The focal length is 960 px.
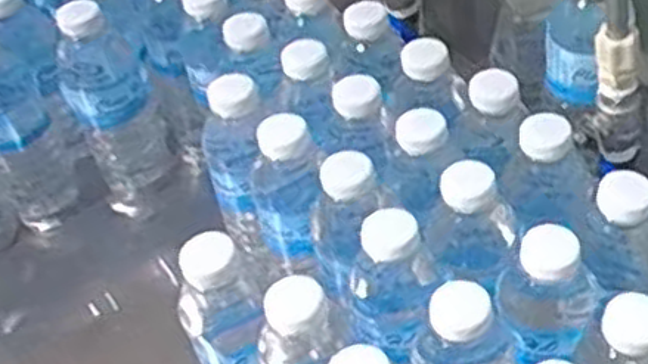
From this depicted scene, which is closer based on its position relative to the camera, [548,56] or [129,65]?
[548,56]

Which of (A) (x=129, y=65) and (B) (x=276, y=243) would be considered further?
(A) (x=129, y=65)

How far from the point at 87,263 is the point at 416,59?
34.3 cm

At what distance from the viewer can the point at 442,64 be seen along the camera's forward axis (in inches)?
25.38

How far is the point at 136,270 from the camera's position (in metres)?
0.79

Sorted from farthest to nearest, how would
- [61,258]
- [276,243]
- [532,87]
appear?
[61,258] → [532,87] → [276,243]

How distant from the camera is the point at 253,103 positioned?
0.65 meters

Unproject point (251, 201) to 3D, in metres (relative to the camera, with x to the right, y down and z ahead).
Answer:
(-0.049, 0.013, 0.675)

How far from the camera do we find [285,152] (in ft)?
2.00

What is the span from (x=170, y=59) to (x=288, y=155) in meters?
0.24

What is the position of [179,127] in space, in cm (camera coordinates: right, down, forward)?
(-12.6, -4.9, 87.1)

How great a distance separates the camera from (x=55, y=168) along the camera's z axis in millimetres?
842

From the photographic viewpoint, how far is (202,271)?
21.06 inches

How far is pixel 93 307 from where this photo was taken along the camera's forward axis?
31.13 inches

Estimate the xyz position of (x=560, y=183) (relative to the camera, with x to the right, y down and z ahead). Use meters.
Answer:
(0.152, 0.001, 0.607)

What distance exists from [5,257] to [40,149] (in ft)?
0.31

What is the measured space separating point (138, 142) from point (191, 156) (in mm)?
70

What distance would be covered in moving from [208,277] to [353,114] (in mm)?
157

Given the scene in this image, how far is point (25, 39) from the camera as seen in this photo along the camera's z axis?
813 millimetres

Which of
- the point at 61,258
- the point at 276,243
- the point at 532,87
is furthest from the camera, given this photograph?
the point at 61,258

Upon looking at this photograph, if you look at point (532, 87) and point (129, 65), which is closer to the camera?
point (532, 87)

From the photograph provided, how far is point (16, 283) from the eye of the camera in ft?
2.69

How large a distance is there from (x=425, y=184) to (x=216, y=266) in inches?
5.93
